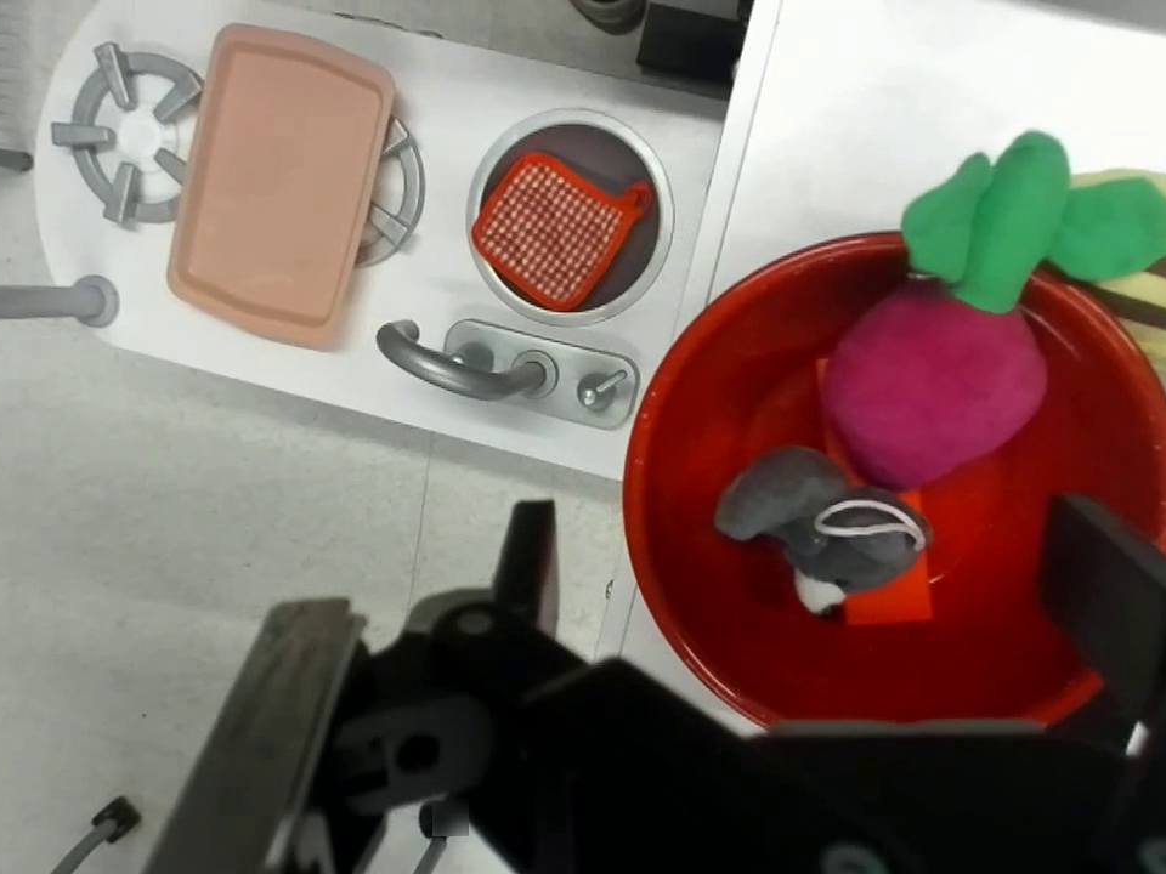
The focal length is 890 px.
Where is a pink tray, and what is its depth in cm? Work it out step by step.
Pixel: (279, 189)
Opposite edges: (188, 164), (372, 208)
Apparent span = √((372 - 188)² + (208 - 164)²) = 189 px
True span ≈ 15.3 cm
Distance from the camera = focal length · true span / apparent span = 890 · 15.3 / 189 = 72.0 cm
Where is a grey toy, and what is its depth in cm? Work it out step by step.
Pixel: (858, 551)
Opposite edges: (746, 469), (896, 578)
Apparent span = √((896 - 746)² + (578 - 469)²) = 185 px
True span ≈ 5.7 cm
Distance from the camera = focal length · true span / apparent span = 890 · 5.7 / 185 = 27.4 cm
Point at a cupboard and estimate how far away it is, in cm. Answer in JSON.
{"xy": [875, 109], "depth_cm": 29.9}
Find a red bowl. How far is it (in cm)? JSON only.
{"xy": [996, 662], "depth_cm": 29.1}
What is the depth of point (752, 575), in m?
0.316
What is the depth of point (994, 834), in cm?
8.2
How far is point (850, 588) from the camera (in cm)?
28.4
